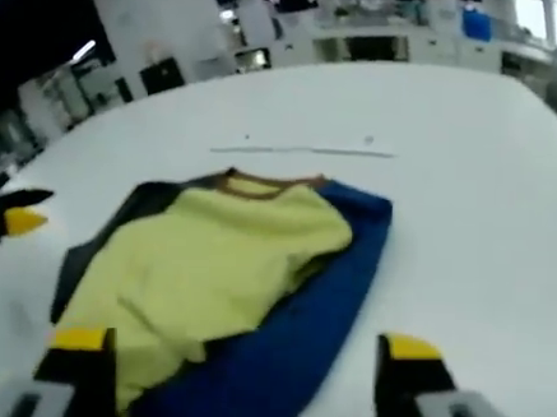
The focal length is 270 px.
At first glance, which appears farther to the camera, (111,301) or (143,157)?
(143,157)

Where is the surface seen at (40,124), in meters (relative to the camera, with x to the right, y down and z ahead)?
(-4.666, -1.745, 3.552)

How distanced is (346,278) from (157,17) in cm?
297.2

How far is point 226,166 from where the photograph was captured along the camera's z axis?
15.13 inches

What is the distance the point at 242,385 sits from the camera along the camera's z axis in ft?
0.422

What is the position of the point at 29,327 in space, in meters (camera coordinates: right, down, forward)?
(-0.298, 0.150, 0.196)

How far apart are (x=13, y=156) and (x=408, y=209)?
5.919 metres

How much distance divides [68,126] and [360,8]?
646.2 centimetres

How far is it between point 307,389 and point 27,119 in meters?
6.091

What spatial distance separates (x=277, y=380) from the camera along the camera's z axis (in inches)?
5.18

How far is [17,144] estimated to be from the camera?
3.186m

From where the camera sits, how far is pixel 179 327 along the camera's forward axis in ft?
0.429

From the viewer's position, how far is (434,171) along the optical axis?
0.922 ft

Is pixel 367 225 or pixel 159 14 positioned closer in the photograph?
pixel 367 225

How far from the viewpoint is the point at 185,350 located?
124mm

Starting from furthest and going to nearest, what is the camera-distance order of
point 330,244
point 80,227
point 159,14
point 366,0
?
1. point 366,0
2. point 159,14
3. point 80,227
4. point 330,244

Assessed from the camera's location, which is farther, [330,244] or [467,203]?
[467,203]

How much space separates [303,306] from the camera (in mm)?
169

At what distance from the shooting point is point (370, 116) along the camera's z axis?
0.425 meters

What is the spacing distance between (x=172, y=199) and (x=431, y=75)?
2.313ft

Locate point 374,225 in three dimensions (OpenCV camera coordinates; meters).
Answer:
(0.080, 0.014, 0.212)

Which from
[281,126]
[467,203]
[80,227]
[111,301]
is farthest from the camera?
[281,126]

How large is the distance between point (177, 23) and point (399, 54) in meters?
2.457
